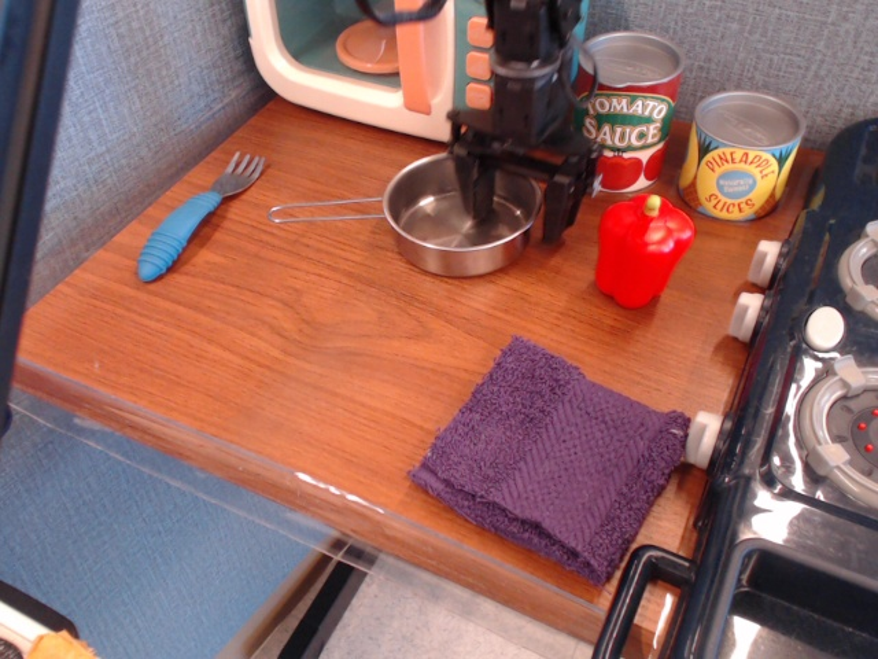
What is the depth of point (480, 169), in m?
0.519
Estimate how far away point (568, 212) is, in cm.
49.2
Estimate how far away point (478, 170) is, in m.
0.517
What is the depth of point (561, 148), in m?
0.472
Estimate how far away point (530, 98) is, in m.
0.459
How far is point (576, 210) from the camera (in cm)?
51.6
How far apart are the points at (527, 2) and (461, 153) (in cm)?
10.4
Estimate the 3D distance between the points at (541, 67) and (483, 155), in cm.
7.7
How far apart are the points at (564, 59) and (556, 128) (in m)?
0.039
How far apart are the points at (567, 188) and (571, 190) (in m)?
0.003
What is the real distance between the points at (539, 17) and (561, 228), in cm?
12.6
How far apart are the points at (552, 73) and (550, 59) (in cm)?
0.9
